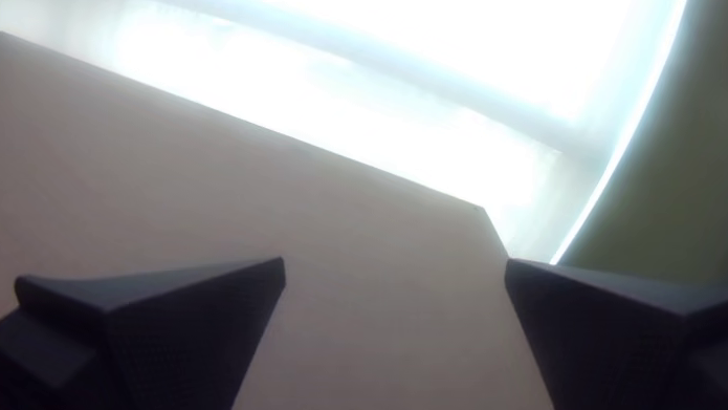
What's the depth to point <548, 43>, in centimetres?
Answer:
56.0 cm
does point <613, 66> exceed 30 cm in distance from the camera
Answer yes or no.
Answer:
yes
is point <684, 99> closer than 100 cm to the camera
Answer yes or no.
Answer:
yes
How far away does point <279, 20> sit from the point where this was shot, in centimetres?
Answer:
58.3 cm
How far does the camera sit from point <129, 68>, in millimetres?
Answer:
630 mm
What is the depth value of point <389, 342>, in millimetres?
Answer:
261 mm
